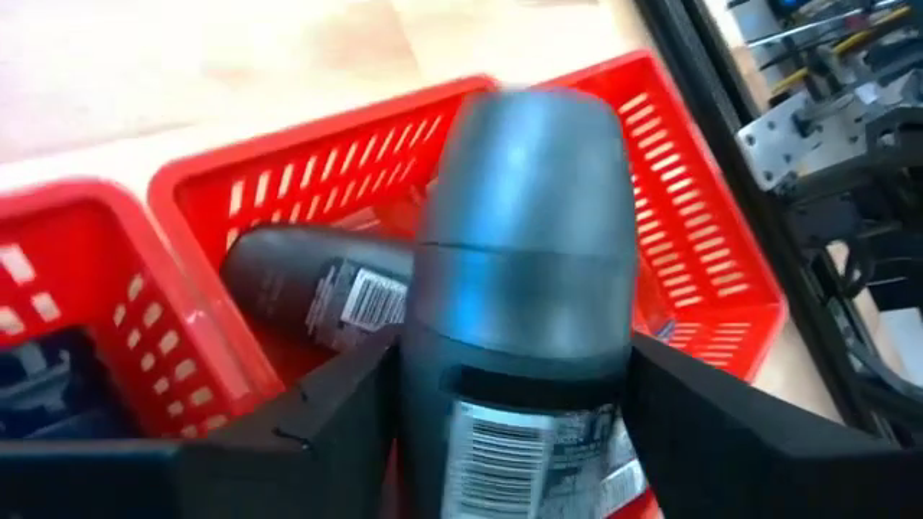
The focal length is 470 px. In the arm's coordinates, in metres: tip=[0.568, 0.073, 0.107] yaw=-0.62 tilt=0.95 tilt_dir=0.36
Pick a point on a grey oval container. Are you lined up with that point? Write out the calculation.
Grey oval container: pixel (521, 274)
Spot straight below the gripper: (508, 345)
Offset right in the image ≈ -0.022 m, after correcting for the viewing angle (in raw pixels, the point is right of the landing spot)
Offset up in the image ≈ 0.004 m
Image right, in the arm's axes = (cos(yaw), sin(yaw)) = (cos(-0.62), sin(-0.62)) = (0.814, -0.581)
Image up, in the arm's axes = (-sin(yaw), cos(yaw)) = (0.581, 0.814)
Move = offset right × image right + offset up × image up = -0.022 × (0.814, -0.581) + 0.004 × (0.581, 0.814) = (-0.016, 0.016) m
Target = tip + move = (0.568, 0.073) + (-0.016, 0.016) = (0.552, 0.089) m
Distance to move = √((-0.016)² + 0.016²) = 0.023 m
Lined up (within 0.02 m)? 0.023 ≥ 0.02, so no
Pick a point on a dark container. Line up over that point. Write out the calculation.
Dark container: pixel (312, 294)
Spot straight below the gripper: (508, 345)
Offset right in the image ≈ -0.031 m
Offset up in the image ≈ 0.020 m
Image right, in the arm's axes = (cos(yaw), sin(yaw)) = (cos(-0.62), sin(-0.62)) = (0.814, -0.581)
Image up, in the arm's axes = (-sin(yaw), cos(yaw)) = (0.581, 0.814)
Move = offset right × image right + offset up × image up = -0.031 × (0.814, -0.581) + 0.020 × (0.581, 0.814) = (-0.014, 0.034) m
Target = tip + move = (0.568, 0.073) + (-0.014, 0.034) = (0.554, 0.107) m
Distance to move = √((-0.014)² + 0.034²) = 0.037 m
Lined up already (within 0.02 m)? 0.037 ≥ 0.02, so no
